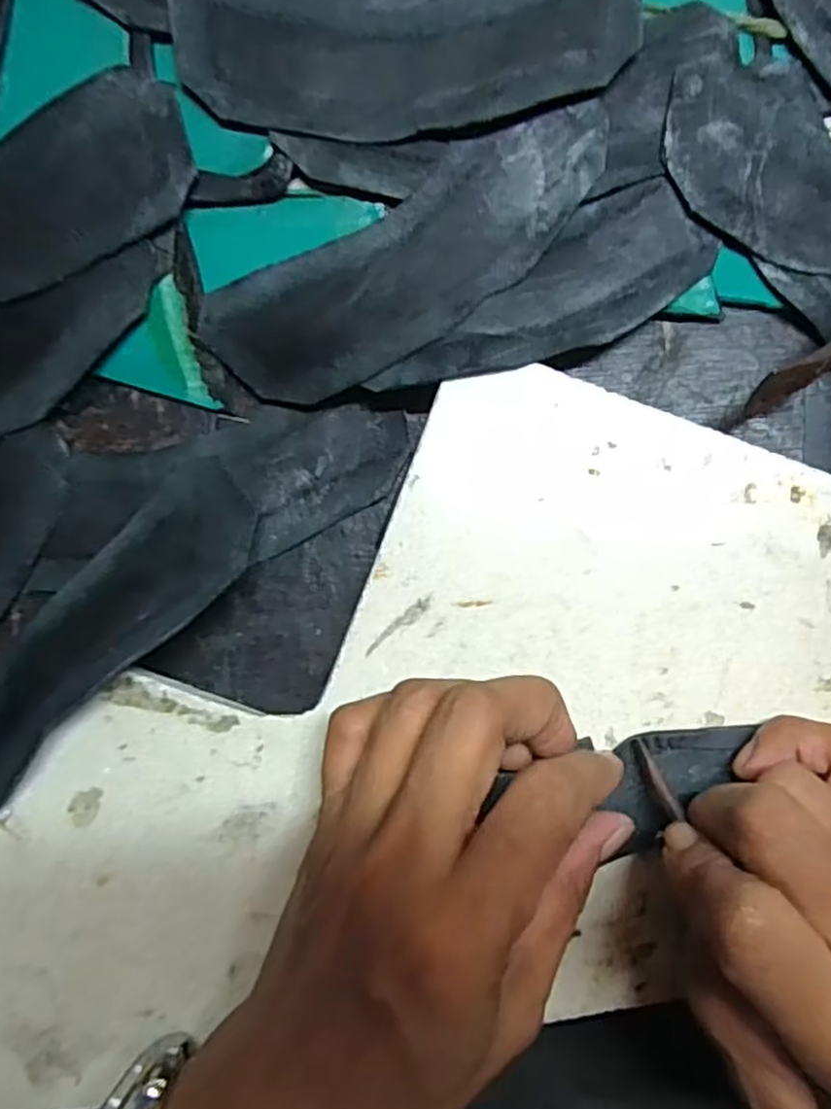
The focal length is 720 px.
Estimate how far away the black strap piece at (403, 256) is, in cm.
24.2
